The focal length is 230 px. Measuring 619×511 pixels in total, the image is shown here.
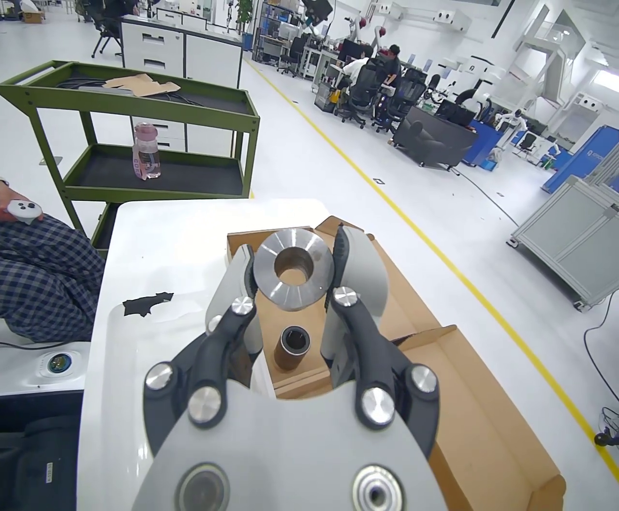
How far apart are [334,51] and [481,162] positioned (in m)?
3.55

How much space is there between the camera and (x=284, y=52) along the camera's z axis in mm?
5024

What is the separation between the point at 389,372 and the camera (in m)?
0.07

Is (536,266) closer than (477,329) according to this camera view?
No

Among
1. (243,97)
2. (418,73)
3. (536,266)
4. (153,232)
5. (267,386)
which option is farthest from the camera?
(418,73)

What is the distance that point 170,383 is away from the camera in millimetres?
67

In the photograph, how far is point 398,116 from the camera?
387.8cm

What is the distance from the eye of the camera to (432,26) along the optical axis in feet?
14.72

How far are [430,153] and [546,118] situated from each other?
2414 millimetres

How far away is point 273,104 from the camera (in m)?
3.47

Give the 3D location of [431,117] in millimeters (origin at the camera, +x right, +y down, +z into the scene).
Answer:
(1711, -1715, 2967)

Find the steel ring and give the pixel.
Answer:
[292,296]

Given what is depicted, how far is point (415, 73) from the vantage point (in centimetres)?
350.2

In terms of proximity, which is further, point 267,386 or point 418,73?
point 418,73

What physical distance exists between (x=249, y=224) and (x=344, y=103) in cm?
414.7

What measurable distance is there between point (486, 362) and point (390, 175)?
6.757ft

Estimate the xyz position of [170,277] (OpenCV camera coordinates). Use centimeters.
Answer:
(-27.5, 6.5, 47.5)

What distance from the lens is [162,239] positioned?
1.752 ft
